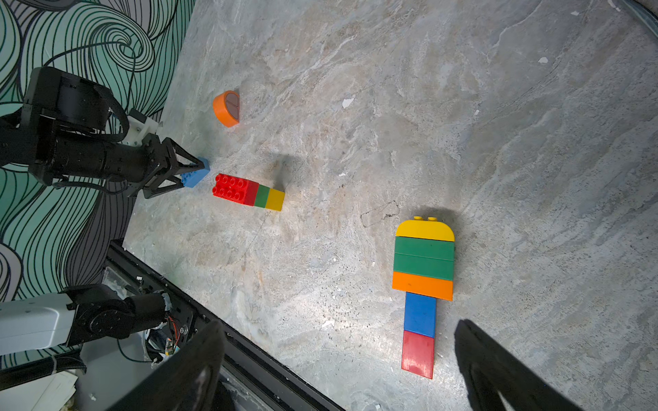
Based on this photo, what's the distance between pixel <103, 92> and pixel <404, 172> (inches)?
About 17.0in.

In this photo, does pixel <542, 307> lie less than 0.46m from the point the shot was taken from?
Yes.

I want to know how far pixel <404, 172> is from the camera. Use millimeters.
About 320mm.

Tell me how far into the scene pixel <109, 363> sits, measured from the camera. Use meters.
About 0.545m.

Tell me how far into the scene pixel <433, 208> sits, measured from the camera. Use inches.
About 11.7in.

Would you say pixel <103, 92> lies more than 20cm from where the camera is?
Yes.

